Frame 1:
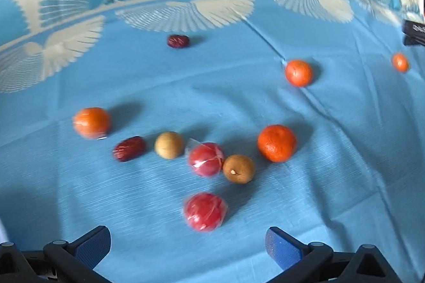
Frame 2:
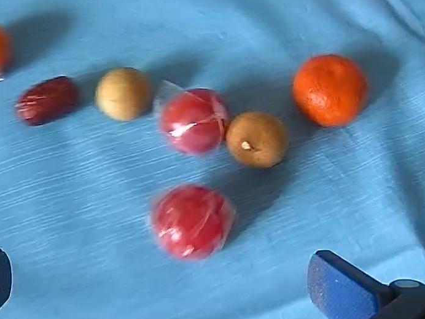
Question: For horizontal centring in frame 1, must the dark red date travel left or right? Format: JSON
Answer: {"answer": "right"}

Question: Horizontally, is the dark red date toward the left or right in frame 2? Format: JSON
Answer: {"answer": "left"}

